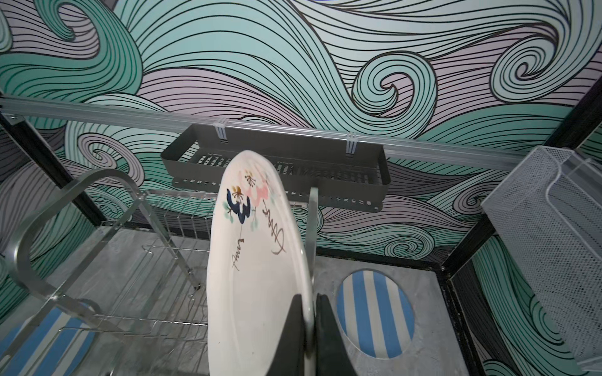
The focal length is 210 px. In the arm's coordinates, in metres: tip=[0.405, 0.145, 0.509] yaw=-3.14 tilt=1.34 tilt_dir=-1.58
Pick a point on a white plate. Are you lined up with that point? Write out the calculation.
White plate: pixel (251, 225)
Where the gripper would land if lowered vertically: (307, 305)
Error right in the picture ~ -0.043 m
Error up in the picture ~ 0.071 m
Picture right, in the arm's axes = (cos(yaw), sin(yaw)) = (cos(-3.14), sin(-3.14)) = (-1.000, -0.002)
Picture up, in the arm's axes = (-sin(yaw), cos(yaw)) = (0.002, -1.000)
Move = error right * picture right + error up * picture up = -0.043 * (-1.000, -0.002) + 0.071 * (0.002, -1.000) = (0.043, -0.071) m
New position = tip + move = (0.405, 0.145) + (0.043, -0.071) = (0.448, 0.074) m
Length of the move = sqrt(0.043**2 + (-0.071)**2) = 0.083 m
Lined up (within 0.02 m)? 0.083 >= 0.02, so no
